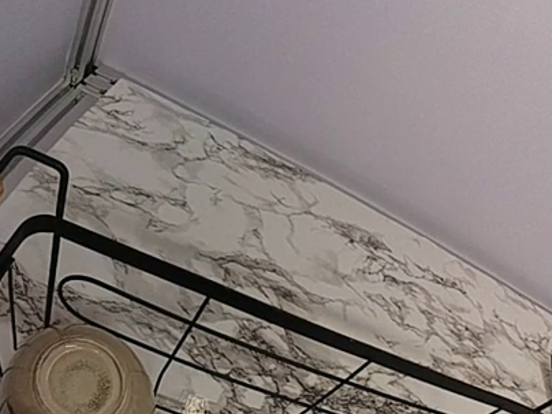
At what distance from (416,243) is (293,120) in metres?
0.251

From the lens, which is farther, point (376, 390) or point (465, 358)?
point (465, 358)

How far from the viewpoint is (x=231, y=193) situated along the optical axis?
1.793 feet

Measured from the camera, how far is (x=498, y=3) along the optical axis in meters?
0.459

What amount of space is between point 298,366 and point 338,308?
0.098 meters

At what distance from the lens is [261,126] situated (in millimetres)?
637

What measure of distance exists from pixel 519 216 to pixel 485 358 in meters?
0.227

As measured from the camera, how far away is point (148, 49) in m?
0.592

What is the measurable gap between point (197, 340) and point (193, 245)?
10.7cm

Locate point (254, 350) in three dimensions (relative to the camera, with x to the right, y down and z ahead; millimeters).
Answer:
(-21, 133, 417)

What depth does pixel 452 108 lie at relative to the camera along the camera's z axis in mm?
560

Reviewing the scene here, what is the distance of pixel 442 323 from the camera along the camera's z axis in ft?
1.864

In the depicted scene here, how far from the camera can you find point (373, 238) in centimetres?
61.6

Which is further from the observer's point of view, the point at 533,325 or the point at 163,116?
the point at 533,325

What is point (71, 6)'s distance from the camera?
50.6 centimetres

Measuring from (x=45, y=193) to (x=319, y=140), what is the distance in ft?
1.194

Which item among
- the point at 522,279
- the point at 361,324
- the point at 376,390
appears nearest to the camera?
the point at 376,390

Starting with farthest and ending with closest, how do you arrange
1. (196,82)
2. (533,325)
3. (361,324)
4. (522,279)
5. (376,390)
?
(522,279)
(533,325)
(196,82)
(361,324)
(376,390)

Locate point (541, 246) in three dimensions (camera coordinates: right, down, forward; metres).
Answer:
(0.432, 0.059, 0.664)

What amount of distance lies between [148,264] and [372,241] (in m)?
0.409

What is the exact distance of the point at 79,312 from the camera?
0.368 m

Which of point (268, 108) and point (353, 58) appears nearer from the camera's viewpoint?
point (353, 58)

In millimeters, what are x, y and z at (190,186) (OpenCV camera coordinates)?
(-98, -24, 523)
